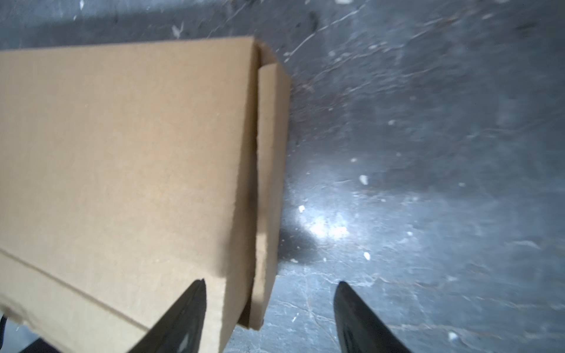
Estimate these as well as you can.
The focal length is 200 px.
teleop check: sideways distance from claw to the box at pixel (144,133)? Tell me briefly.
Answer:
7.4 cm left, more or less.
depth of the box at pixel (144,133)
Tell me briefly.
Answer:
It's about 11.9 cm away.
Tell me whether the box at pixel (144,133) is above or below the gripper axis in the wrist view, and how far. Tell me briefly.
Answer:
Just 5.6 cm up.
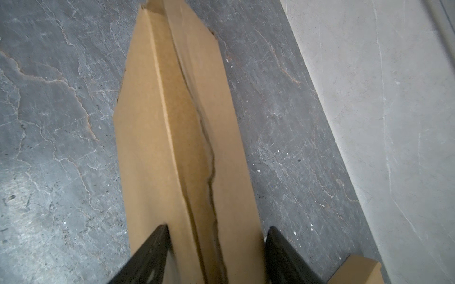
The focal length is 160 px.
teleop check: sideways distance from claw to the box at pixel (187,187)? Tell me briefly.
Answer:
1.2 cm left, more or less.
depth of the box at pixel (187,187)
Tell me briefly.
Answer:
It's about 6.7 cm away.
Tell me whether the box at pixel (187,187) is above or below the gripper axis in the wrist view, and how far. Tell me briefly.
Answer:
Just 4.1 cm up.
